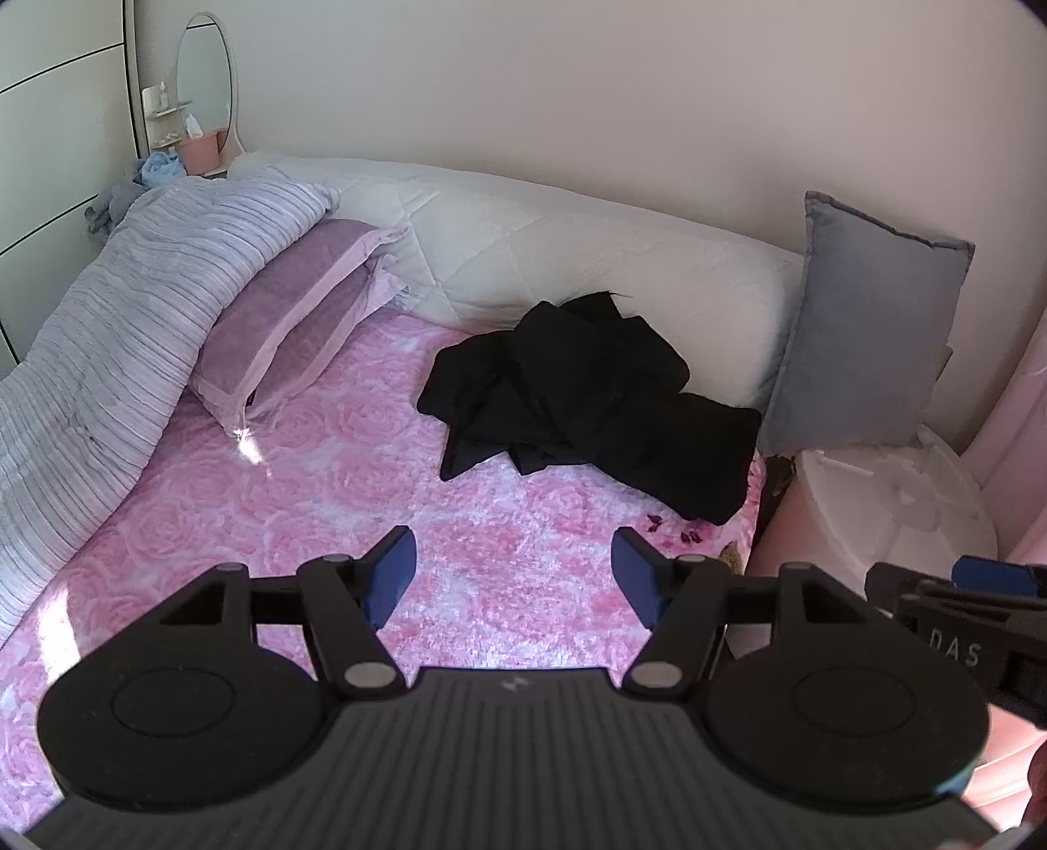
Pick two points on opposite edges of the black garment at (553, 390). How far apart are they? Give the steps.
True size ≈ 54.5 cm
Edge pixels: (431, 371), (759, 424)
Size in pixels = √((759 − 431)² + (424 − 371)²) = 332 px
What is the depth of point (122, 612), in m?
0.456
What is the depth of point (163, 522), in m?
0.566
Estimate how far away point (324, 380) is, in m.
0.815
